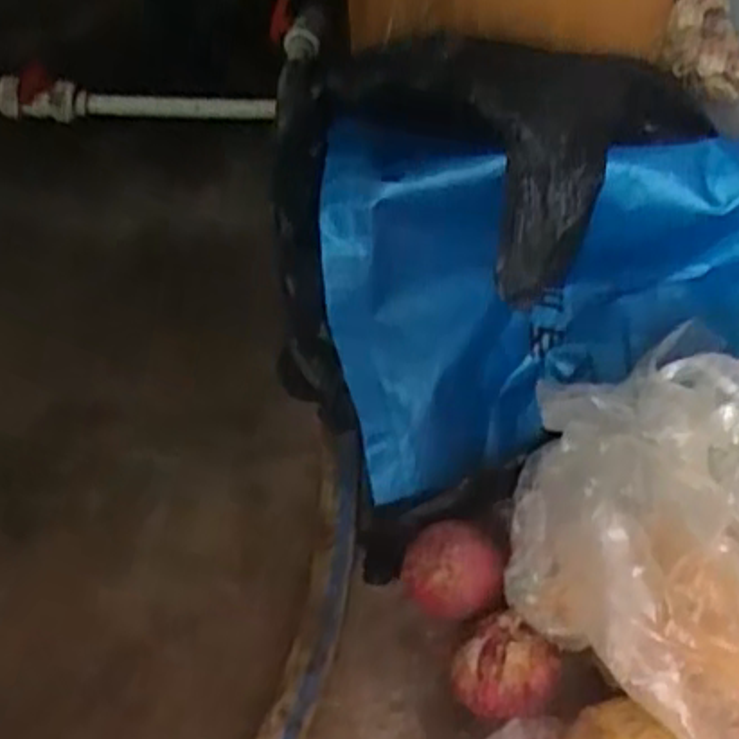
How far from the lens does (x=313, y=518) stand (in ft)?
2.58

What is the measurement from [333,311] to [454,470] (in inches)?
6.12

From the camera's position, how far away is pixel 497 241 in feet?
2.49

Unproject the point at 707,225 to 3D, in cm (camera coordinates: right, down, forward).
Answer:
(26.6, -11.3, 76.8)

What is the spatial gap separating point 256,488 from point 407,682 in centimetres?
19.1

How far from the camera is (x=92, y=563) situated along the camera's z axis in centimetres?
77.6

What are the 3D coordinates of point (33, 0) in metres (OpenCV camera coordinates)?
(-0.448, -0.492, 1.337)

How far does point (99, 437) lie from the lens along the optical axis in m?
0.90

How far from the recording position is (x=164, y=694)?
724 mm

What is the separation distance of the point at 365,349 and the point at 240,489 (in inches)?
5.95

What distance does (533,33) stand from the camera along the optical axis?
34.30 inches

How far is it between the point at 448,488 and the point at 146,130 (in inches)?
26.74

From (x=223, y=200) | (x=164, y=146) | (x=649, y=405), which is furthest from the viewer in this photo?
(x=164, y=146)

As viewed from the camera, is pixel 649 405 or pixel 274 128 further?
pixel 274 128

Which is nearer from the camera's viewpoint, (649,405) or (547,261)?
(649,405)

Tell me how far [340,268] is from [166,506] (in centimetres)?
23.6

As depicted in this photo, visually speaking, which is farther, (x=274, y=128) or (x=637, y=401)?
(x=274, y=128)

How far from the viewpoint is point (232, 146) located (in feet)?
3.70

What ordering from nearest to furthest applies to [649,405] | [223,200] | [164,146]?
[649,405], [223,200], [164,146]

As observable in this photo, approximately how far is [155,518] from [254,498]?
79 millimetres

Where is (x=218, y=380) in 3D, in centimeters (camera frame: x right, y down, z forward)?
(-13.3, 0.9, 88.9)

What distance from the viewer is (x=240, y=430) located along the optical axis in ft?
2.78

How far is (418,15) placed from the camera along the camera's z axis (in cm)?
86.2
